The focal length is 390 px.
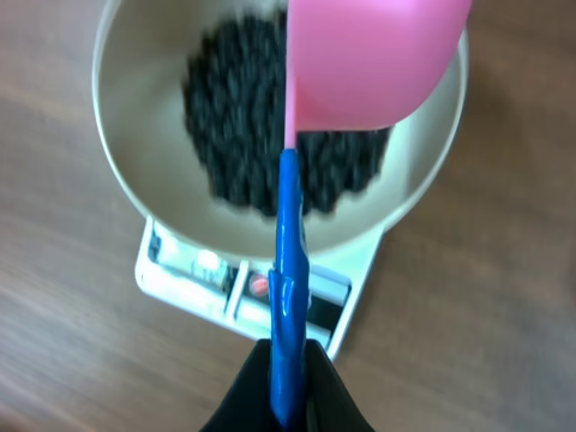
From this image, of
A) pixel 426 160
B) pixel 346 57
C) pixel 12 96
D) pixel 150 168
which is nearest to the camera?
pixel 346 57

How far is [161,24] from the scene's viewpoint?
20.6 cm

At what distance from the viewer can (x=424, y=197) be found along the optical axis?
26.1 centimetres

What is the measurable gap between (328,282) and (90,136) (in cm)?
21.3

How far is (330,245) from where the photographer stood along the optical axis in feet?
0.59

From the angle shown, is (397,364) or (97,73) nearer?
(97,73)

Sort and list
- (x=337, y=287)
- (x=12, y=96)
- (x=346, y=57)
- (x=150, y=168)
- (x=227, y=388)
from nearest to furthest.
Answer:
(x=346, y=57)
(x=150, y=168)
(x=337, y=287)
(x=227, y=388)
(x=12, y=96)

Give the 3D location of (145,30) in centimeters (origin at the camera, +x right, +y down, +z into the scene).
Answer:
(-7.3, -9.6, 20.0)

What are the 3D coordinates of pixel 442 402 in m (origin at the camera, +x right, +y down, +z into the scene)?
(0.105, 0.127, 0.263)

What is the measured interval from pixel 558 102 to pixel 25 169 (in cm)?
39.1

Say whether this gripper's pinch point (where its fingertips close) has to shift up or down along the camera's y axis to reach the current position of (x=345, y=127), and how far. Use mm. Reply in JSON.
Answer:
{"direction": "up", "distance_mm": 62}

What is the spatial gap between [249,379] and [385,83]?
0.08 m

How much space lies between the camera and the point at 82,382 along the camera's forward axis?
1.014 feet

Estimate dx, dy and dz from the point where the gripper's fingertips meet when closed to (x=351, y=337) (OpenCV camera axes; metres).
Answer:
(0.044, 0.051, 0.177)

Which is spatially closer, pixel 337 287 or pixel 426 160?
pixel 426 160

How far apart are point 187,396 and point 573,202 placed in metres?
0.30

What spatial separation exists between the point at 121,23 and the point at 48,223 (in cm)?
19.3

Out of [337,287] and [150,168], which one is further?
[337,287]

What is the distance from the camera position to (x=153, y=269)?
27.5cm

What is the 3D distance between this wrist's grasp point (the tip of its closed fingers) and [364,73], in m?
0.08

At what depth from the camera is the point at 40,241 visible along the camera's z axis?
1.020 ft

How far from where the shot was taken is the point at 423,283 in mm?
263

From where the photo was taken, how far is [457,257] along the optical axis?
258 millimetres

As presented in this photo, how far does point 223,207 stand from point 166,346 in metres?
0.14

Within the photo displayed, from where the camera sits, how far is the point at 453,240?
0.848 feet

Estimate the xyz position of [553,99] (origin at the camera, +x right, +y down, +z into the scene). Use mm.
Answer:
(170, -75, 245)

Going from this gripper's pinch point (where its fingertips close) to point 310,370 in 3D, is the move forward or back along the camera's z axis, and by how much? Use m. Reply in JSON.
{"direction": "back", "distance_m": 0.021}
